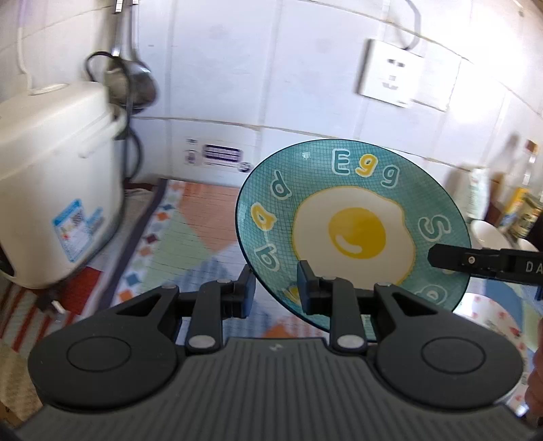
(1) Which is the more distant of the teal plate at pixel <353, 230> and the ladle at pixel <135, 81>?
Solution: Of the teal plate at pixel <353, 230> and the ladle at pixel <135, 81>, the more remote from the camera is the ladle.
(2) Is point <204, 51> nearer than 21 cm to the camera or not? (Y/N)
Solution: N.
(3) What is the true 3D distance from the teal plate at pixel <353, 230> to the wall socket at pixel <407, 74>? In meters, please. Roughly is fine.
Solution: The straight-line distance between the teal plate at pixel <353, 230> and the wall socket at pixel <407, 74> is 0.28 m.
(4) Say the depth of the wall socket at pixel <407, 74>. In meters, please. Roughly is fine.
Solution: Along the camera's viewing axis, the wall socket at pixel <407, 74> is 0.30 m out.
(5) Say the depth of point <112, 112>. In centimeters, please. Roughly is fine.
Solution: The camera sees point <112, 112> at a depth of 25 cm.
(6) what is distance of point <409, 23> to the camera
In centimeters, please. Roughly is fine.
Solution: In camera coordinates, point <409, 23> has a depth of 25 cm.
